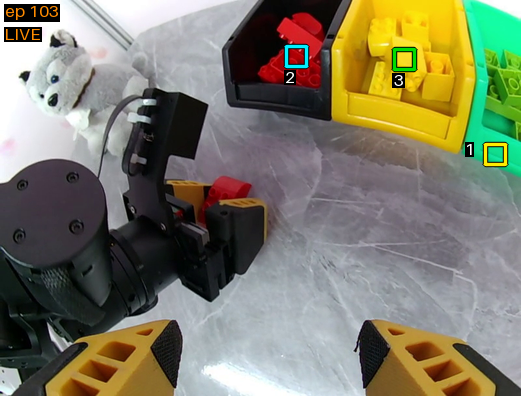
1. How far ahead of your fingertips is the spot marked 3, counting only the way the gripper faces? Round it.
About 17 cm
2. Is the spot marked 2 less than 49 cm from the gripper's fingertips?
Yes
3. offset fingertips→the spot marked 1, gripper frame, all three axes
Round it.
18 cm to the right; 5 cm up; 10 cm forward
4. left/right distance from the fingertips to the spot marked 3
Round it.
11 cm to the right
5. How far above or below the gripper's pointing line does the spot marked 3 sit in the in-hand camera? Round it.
10 cm up
